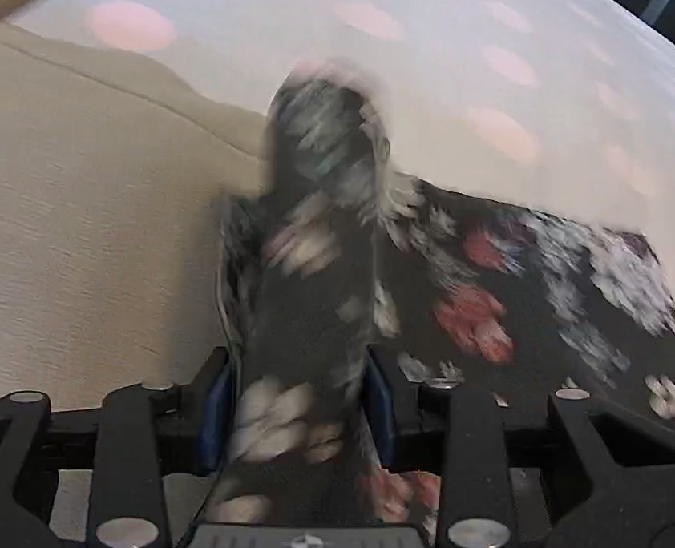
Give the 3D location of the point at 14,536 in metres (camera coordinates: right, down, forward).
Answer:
(-0.035, 0.030, 0.056)

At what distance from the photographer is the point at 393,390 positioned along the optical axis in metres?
0.119

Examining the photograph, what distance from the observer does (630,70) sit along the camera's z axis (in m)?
0.783

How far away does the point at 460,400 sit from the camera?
102 millimetres

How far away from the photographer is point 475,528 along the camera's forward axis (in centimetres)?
6.6

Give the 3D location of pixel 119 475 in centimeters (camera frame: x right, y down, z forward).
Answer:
(-2.9, 2.8, 7.5)

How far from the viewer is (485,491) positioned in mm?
73

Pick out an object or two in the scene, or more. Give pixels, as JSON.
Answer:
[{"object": "floral garment", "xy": [503, 290]}]

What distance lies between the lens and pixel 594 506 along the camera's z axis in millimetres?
66

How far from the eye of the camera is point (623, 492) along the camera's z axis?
68 mm

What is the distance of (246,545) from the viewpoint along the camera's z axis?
0.063 m
